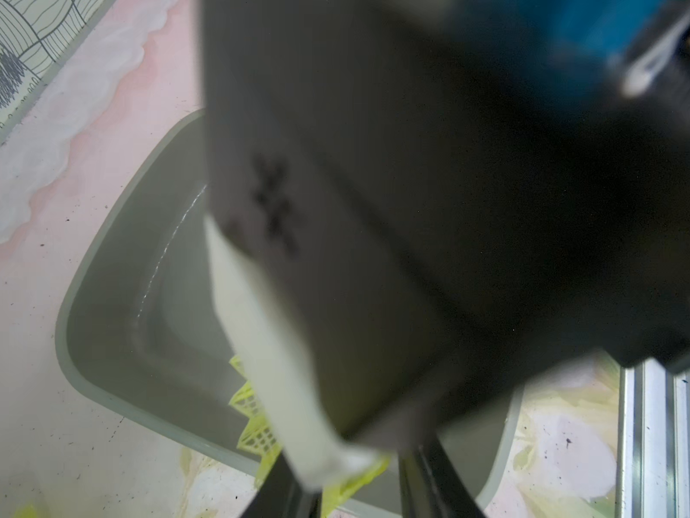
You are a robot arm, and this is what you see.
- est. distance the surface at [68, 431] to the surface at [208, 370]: 4.8 in
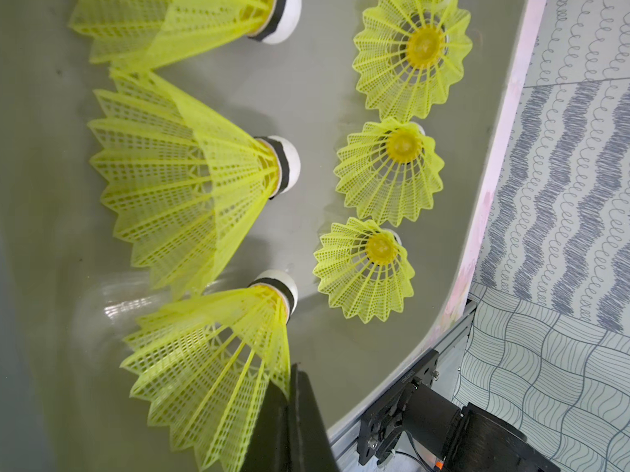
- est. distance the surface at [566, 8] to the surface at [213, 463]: 28.3 in
